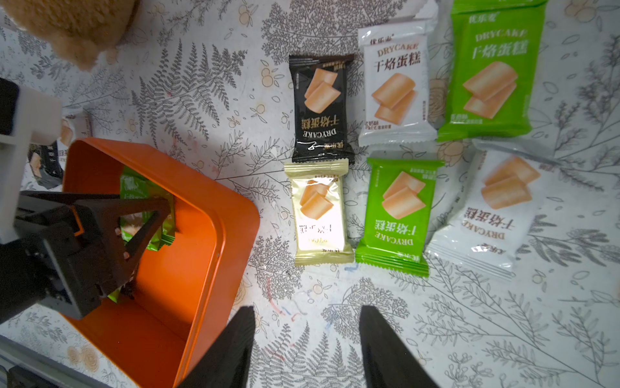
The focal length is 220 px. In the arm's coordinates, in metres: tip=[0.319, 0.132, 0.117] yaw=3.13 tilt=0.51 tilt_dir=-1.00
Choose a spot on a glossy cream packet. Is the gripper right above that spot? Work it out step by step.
Glossy cream packet: at (324, 245)
Spot straight below the gripper: (340, 255)
Error right in the picture ~ -0.014 m
Error up in the picture ~ 0.007 m
Picture right, in the arm's axes = (cos(yaw), sin(yaw)) = (cos(3.13), sin(3.13)) = (-1.000, 0.012)
Picture up, in the arm's axes = (-sin(yaw), cos(yaw)) = (-0.012, -1.000)
Move = error right * picture right + error up * picture up = -0.014 * (-1.000, 0.012) + 0.007 * (-0.012, -1.000) = (0.014, -0.007) m
Goal = tip + move = (0.319, 0.132) + (0.014, -0.007) = (0.333, 0.125) m
Length of the move = sqrt(0.014**2 + (-0.007)**2) = 0.016 m
Lined up (within 0.02 m)? 0.016 < 0.02, so yes
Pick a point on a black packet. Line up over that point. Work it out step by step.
Black packet: at (321, 143)
Spot straight below the gripper: (340, 255)
Error right in the picture ~ -0.015 m
Error up in the picture ~ 0.086 m
Picture right, in the arm's axes = (cos(yaw), sin(yaw)) = (cos(3.13), sin(3.13)) = (-1.000, 0.012)
Picture up, in the arm's axes = (-sin(yaw), cos(yaw)) = (-0.012, -1.000)
Move = error right * picture right + error up * picture up = -0.015 * (-1.000, 0.012) + 0.086 * (-0.012, -1.000) = (0.014, -0.086) m
Goal = tip + move = (0.319, 0.132) + (0.014, -0.086) = (0.333, 0.046) m
Length of the move = sqrt(0.014**2 + (-0.086)**2) = 0.087 m
Lined up before moving (within 0.02 m)? 0.087 >= 0.02, so no
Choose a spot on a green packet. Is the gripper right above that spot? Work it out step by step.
Green packet: at (498, 28)
Spot straight below the gripper: (340, 255)
Error right in the picture ~ 0.099 m
Error up in the picture ~ 0.146 m
Picture right, in the arm's axes = (cos(yaw), sin(yaw)) = (cos(3.13), sin(3.13)) = (-1.000, 0.012)
Picture up, in the arm's axes = (-sin(yaw), cos(yaw)) = (-0.012, -1.000)
Move = error right * picture right + error up * picture up = 0.099 * (-1.000, 0.012) + 0.146 * (-0.012, -1.000) = (-0.101, -0.145) m
Goal = tip + move = (0.319, 0.132) + (-0.101, -0.145) = (0.218, -0.013) m
Length of the move = sqrt((-0.101)**2 + (-0.145)**2) = 0.177 m
Lined up (within 0.02 m)? 0.177 >= 0.02, so no
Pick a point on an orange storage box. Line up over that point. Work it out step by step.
Orange storage box: at (156, 333)
Spot straight below the gripper: (340, 255)
Error right in the picture ~ -0.215 m
Error up in the picture ~ -0.107 m
Picture right, in the arm's axes = (cos(yaw), sin(yaw)) = (cos(3.13), sin(3.13)) = (-1.000, 0.012)
Picture up, in the arm's axes = (-sin(yaw), cos(yaw)) = (-0.012, -1.000)
Move = error right * picture right + error up * picture up = -0.215 * (-1.000, 0.012) + (-0.107) * (-0.012, -1.000) = (0.216, 0.104) m
Goal = tip + move = (0.319, 0.132) + (0.216, 0.104) = (0.535, 0.236) m
Length of the move = sqrt(0.216**2 + 0.104**2) = 0.240 m
Lined up before moving (within 0.02 m)? 0.240 >= 0.02, so no
